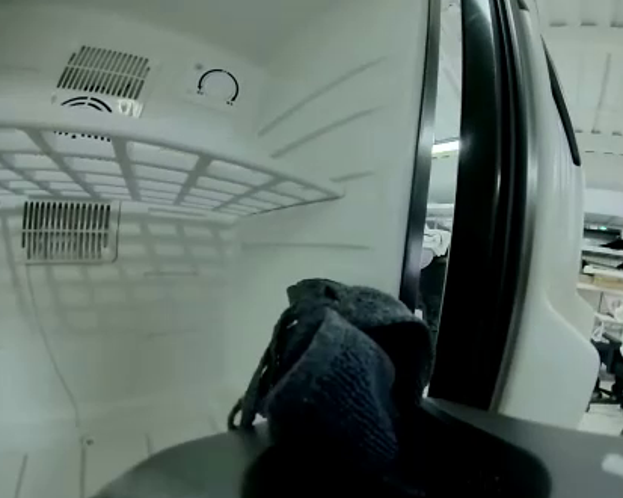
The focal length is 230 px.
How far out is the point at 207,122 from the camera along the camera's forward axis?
0.241 m

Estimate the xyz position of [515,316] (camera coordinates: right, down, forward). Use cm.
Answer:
(9.0, 2.8, 7.2)

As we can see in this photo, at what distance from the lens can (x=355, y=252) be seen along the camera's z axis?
122mm

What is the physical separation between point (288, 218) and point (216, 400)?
0.228 meters

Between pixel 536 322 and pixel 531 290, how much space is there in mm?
18

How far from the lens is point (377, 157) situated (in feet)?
0.383

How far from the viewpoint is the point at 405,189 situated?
0.106m

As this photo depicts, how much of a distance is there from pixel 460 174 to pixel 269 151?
7.14 inches

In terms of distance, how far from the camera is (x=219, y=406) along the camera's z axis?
0.238 m

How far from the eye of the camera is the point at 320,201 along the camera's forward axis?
0.486ft

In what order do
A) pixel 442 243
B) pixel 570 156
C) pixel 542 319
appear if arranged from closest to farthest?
1. pixel 542 319
2. pixel 570 156
3. pixel 442 243

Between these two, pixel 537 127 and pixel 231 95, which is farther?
pixel 231 95

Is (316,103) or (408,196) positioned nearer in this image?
(408,196)

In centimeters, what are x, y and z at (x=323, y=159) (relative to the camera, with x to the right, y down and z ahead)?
(0.6, -6.0, 15.3)

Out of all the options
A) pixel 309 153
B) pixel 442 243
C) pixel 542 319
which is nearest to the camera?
pixel 542 319

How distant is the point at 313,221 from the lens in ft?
0.505

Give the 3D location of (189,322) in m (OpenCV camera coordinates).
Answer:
(-0.134, 0.073, 0.239)

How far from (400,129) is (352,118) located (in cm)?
4.0

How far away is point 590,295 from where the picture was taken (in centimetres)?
110.3

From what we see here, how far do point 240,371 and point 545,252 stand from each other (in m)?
0.303

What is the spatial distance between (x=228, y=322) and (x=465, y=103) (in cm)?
28.6

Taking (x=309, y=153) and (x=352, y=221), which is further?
(x=309, y=153)

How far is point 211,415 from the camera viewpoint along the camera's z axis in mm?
230
